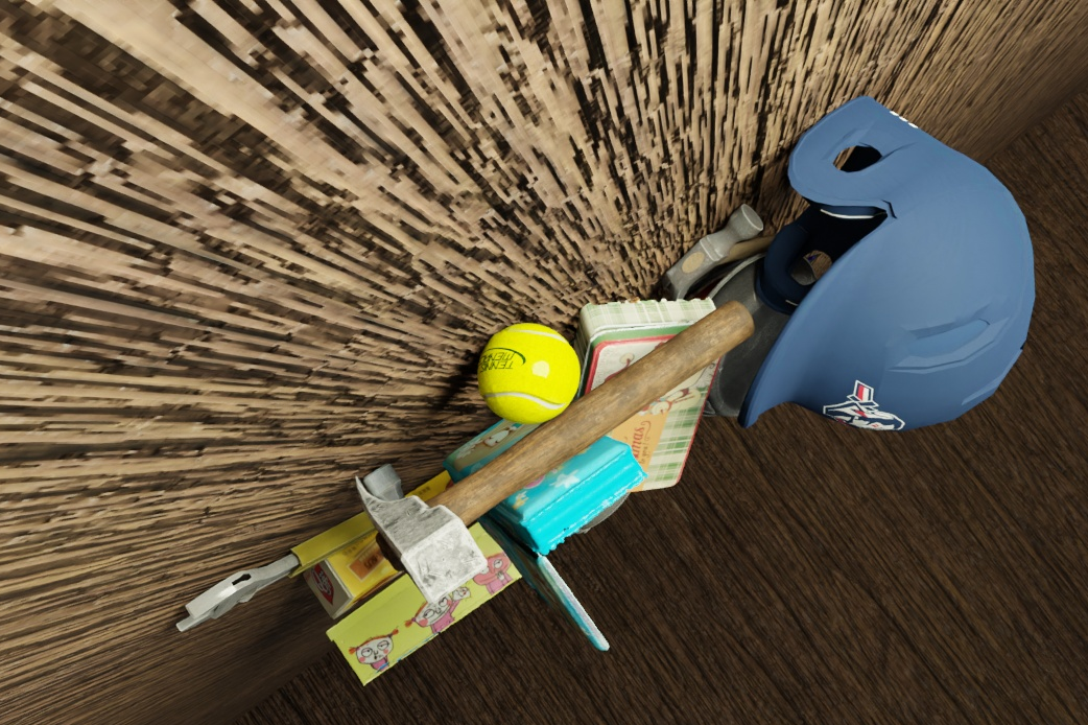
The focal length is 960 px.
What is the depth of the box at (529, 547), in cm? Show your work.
Edges: (454, 451), (609, 647)
Actual size ≈ 19.3 cm
Size in pixels = √((609 − 454)² + (647 − 451)²) = 250 px
Depth = focal length × actual size / size in pixels = 960 × 19.3 / 250 = 74.1 cm
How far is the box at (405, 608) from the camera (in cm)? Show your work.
Edges: (343, 657), (501, 549)
Actual size ≈ 21.2 cm
Size in pixels = √((501 − 343)² + (657 − 549)²) = 191 px
Depth = focal length × actual size / size in pixels = 960 × 21.2 / 191 = 106.6 cm
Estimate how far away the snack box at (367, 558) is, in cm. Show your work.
Edges: (310, 588), (452, 483)
Actual size ≈ 19.2 cm
Size in pixels = √((452 − 310)² + (588 − 483)²) = 177 px
Depth = focal length × actual size / size in pixels = 960 × 19.2 / 177 = 104.1 cm
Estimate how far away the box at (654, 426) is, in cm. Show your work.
Edges: (648, 300), (648, 490)
Actual size ≈ 15.9 cm
Size in pixels = 490 − 300 = 190 px
Depth = focal length × actual size / size in pixels = 960 × 15.9 / 190 = 80.3 cm
